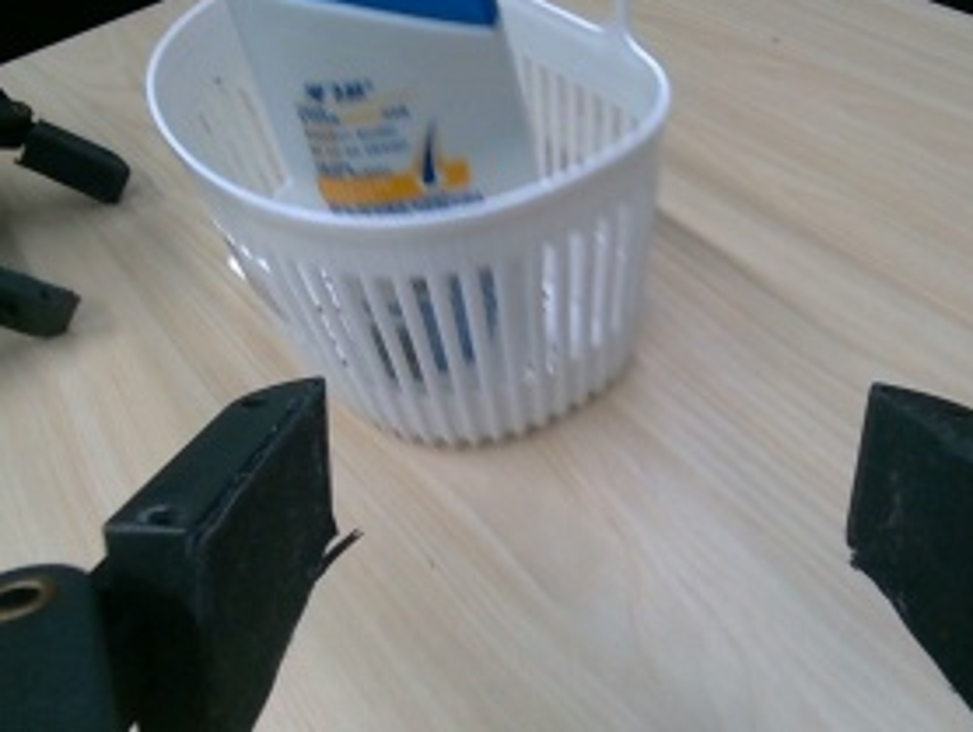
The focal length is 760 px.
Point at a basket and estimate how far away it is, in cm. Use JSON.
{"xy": [460, 309], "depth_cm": 20.1}
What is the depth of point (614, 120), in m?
0.236
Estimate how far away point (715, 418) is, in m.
0.252
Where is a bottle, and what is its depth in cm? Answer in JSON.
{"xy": [365, 22], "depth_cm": 14.8}
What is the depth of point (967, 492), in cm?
7.8
